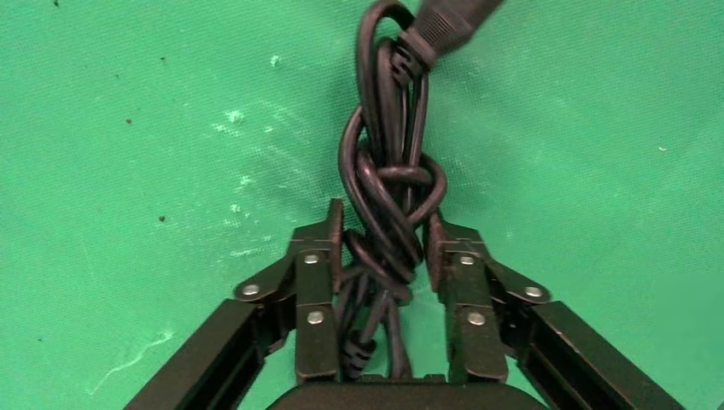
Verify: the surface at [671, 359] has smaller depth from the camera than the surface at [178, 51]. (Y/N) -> N
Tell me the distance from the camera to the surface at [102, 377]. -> 0.208 m
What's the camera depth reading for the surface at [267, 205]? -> 0.184 m
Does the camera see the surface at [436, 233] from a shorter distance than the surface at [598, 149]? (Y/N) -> Y
